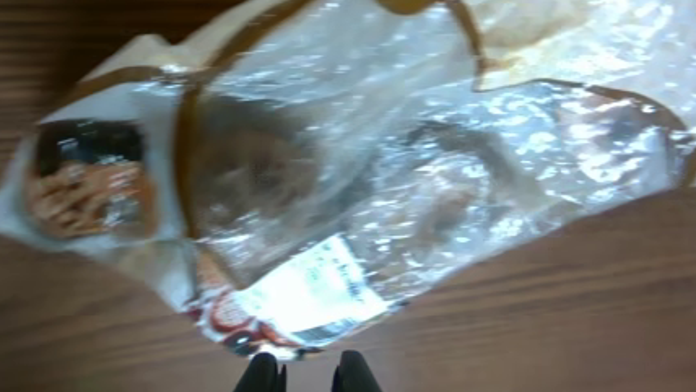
Tell me how far into the scene point 72,331 sits, measured from the camera. No need to be exact.
Answer: 216 mm
Say which is more distant from the camera: point 226,39 or point 192,233.
Answer: Point 192,233
What's the distance from my viewpoint to point 228,300? No need to be exact.
Answer: 163 mm
Which has the larger distance to the camera, point 426,179 or point 415,383?
Answer: Point 415,383
Work out how far point 327,90 is from the camera's viewpoint. No need to be exact.
Answer: 126 mm
Distance, point 228,300 to point 327,90? No need to be exact.
Answer: 76 mm
Now find how far point 426,179 is from point 226,39. No need to be exact.
Answer: 63 mm
What is the direct line distance between point 415,383 and point 192,233? No need to be exact.
Answer: 186 mm
